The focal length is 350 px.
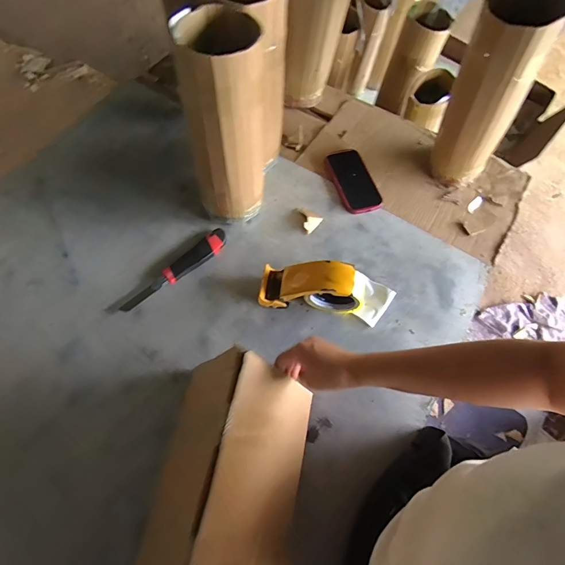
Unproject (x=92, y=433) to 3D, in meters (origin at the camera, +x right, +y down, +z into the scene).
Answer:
(-0.286, 0.228, 0.526)

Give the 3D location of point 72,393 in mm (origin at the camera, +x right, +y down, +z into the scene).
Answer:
(-329, 173, 547)

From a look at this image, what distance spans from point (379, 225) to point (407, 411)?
0.35 meters

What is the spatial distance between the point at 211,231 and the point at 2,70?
2.02m

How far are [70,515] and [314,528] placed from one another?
0.34 metres

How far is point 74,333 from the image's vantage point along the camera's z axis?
58.7cm

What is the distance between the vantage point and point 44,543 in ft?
1.52

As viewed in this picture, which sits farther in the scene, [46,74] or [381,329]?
[46,74]

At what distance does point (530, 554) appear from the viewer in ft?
0.53

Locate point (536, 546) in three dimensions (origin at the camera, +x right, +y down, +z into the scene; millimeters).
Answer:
(118, 123, 162)

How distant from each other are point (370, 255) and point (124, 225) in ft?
1.55

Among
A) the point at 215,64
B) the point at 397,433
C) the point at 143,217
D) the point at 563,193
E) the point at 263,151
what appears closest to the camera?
the point at 215,64

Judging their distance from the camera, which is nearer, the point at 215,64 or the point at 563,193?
the point at 215,64

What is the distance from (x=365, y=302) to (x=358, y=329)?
48 millimetres

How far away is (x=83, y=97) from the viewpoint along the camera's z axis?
1761 millimetres

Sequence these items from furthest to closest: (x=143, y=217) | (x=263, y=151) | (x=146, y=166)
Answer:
(x=146, y=166)
(x=143, y=217)
(x=263, y=151)

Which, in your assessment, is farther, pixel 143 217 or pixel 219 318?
pixel 143 217

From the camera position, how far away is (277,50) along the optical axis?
523 millimetres

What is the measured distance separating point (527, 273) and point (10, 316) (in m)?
1.75

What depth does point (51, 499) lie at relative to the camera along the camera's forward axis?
48.7 centimetres

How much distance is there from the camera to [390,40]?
1.12 metres

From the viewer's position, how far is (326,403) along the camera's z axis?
0.55 meters

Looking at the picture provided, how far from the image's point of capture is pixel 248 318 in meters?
0.60
